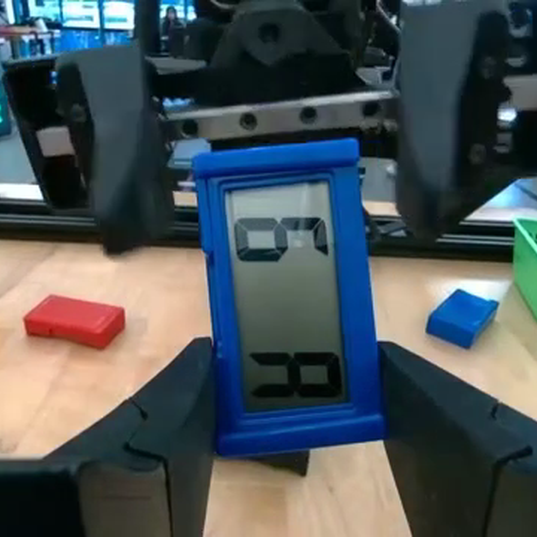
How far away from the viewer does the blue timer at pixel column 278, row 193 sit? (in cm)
9.7 centimeters
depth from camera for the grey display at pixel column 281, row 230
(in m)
0.097 meters
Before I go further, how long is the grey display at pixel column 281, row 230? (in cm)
4.4 centimeters
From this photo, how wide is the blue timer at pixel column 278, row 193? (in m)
0.032 meters
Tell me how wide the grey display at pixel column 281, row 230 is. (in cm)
2.1 centimeters
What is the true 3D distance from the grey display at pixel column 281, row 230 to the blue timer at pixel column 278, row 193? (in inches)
0.3 inches
